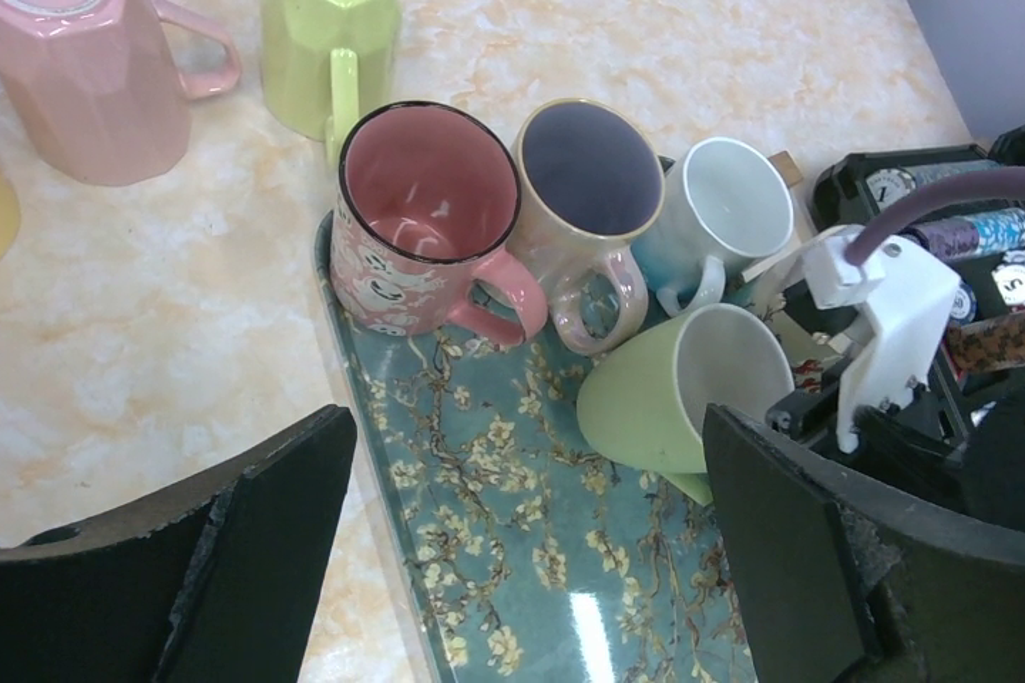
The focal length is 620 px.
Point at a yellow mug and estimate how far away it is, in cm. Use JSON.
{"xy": [326, 36], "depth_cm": 32.9}
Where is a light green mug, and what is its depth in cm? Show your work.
Pixel: (706, 359)
Edge pixels: (629, 466), (743, 310)
Size in the image = √((743 − 629)² + (466 − 310)²) = 193 px
True size ≈ 10.6 cm
Distance from the camera = focal length × true size / size in the image = 620 × 10.6 / 193 = 34.1 cm
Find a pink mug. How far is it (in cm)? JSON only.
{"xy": [430, 185], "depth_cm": 35.3}
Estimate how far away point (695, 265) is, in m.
0.402
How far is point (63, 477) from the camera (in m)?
0.308
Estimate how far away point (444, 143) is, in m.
0.320
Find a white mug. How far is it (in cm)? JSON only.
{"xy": [749, 199], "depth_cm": 43.5}
